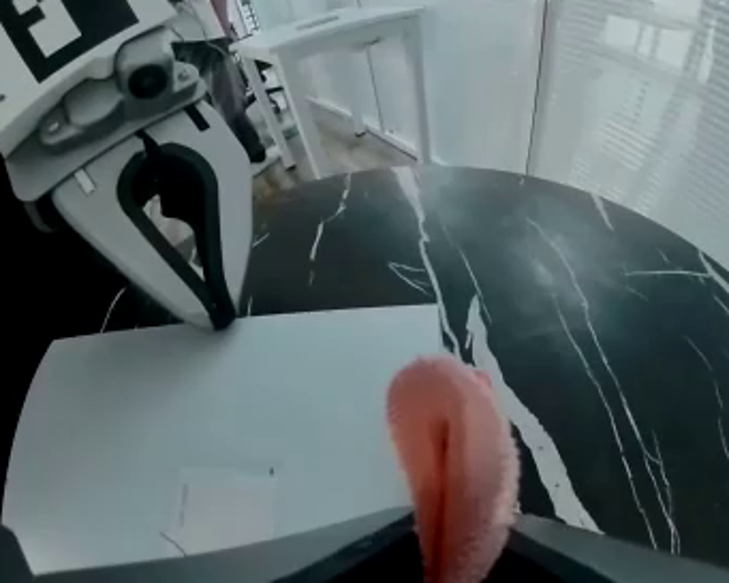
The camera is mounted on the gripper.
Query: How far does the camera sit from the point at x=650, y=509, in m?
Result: It's about 0.102 m away.
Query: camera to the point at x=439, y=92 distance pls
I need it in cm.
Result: I'd say 127.1 cm.
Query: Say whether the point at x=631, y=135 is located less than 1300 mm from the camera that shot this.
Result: Yes.
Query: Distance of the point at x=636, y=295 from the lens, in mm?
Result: It's roughly 184 mm from the lens.
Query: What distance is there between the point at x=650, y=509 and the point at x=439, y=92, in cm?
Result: Around 152.2 cm.
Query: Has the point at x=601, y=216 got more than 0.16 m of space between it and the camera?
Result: Yes.
